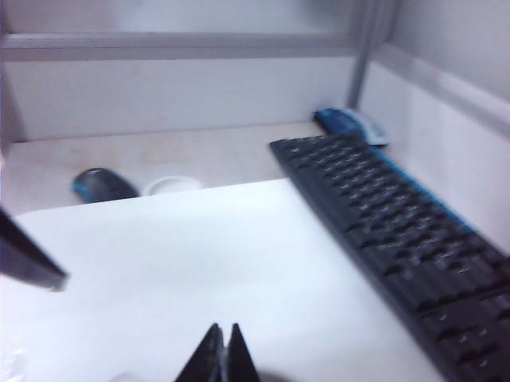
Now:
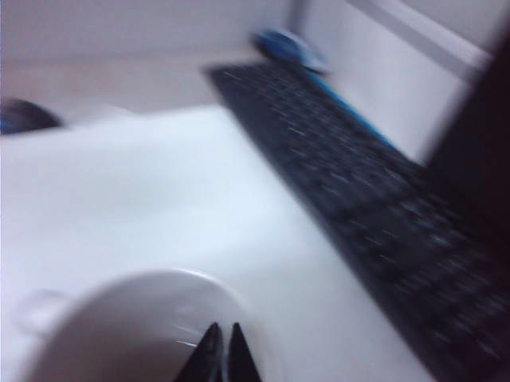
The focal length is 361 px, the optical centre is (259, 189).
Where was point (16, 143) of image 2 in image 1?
[92, 209]
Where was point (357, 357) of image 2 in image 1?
out of view
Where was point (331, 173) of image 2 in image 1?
[408, 257]
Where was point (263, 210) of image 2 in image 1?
[332, 294]
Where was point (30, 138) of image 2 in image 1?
[105, 205]
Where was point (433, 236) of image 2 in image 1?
out of view
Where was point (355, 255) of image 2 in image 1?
[445, 360]
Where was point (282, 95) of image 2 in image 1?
[349, 171]
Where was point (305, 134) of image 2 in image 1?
[376, 213]
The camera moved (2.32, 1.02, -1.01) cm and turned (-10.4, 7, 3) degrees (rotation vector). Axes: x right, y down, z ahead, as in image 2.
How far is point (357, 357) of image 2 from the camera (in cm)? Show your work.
In image 1: out of view, so can't triangulate
Depth ~ 25.3 cm
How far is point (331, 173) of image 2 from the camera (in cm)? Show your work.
In image 1: (408, 257)
Lens distortion: small
Without the rotation = (408, 257) rotated by (10.4, -7, -3) degrees = (358, 183)
Disparity in x = 358 - 331 = 27 px
Pixels from centre = 358 - 259 = 99 px
Depth = (focal length * move right - pixels from centre * move ahead) / disparity = (361 * 2.32 - 99 * (-1.01)) / 27 = (837.52 - (-99.99)) / 27 = 937.51 / 27 = 34.7 cm
